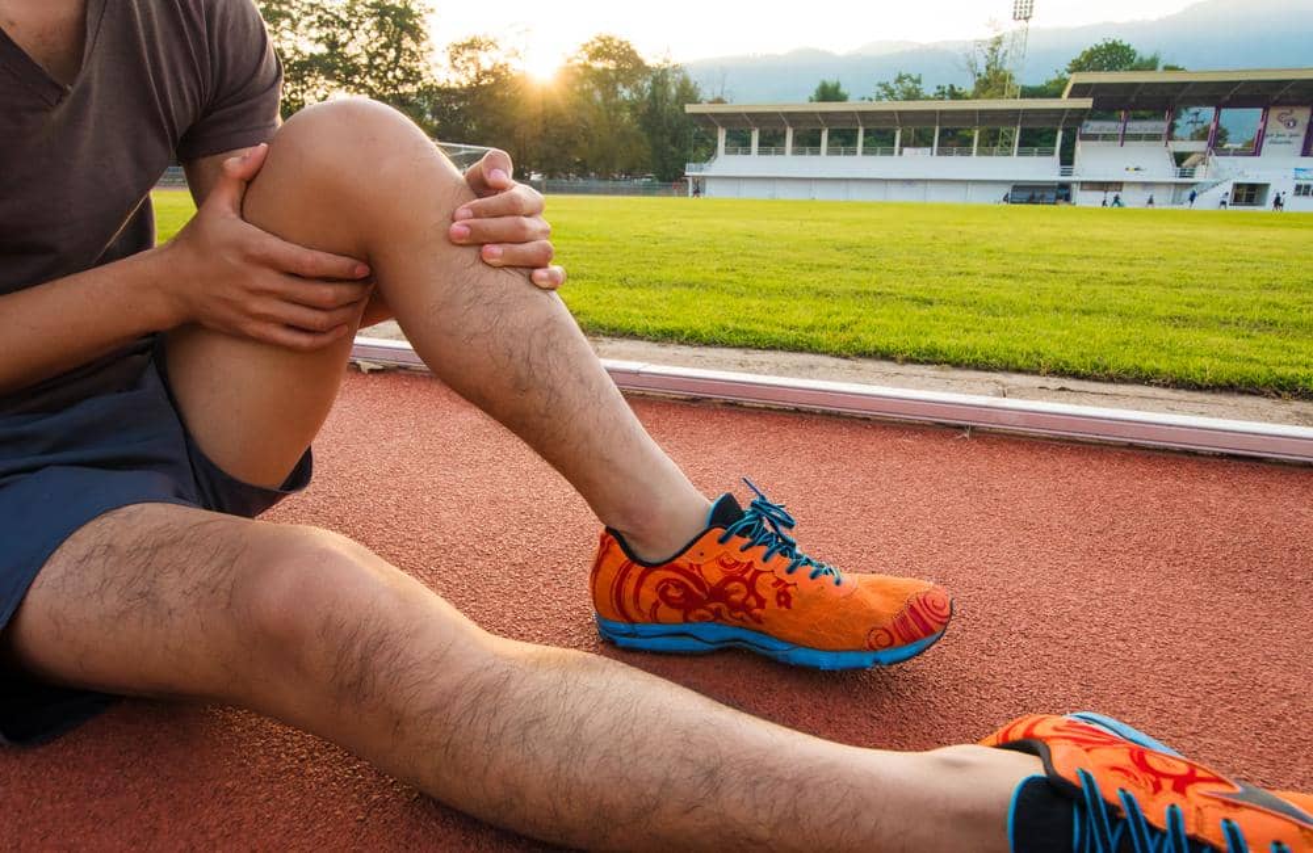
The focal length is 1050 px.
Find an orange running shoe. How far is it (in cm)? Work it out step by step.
Location: (760, 597)
Endpoints: (592, 576), (947, 621)
Span in pixels = √((947 - 592)² + (621 - 576)²) = 358 px
Actual span ≈ 27.4 cm
Distance from the camera = focal length · actual span / span in pixels = 1050 · 27.4 / 358 = 80.4 cm
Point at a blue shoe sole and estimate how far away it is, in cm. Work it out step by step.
Location: (749, 642)
Endpoints: (599, 631), (932, 644)
Span in pixels = √((932 - 599)² + (644 - 631)²) = 333 px
Actual span ≈ 26.5 cm
Distance from the camera = focal length · actual span / span in pixels = 1050 · 26.5 / 333 = 83.6 cm
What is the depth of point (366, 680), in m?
0.592
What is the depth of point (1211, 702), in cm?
81.3
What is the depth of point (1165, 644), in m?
0.892
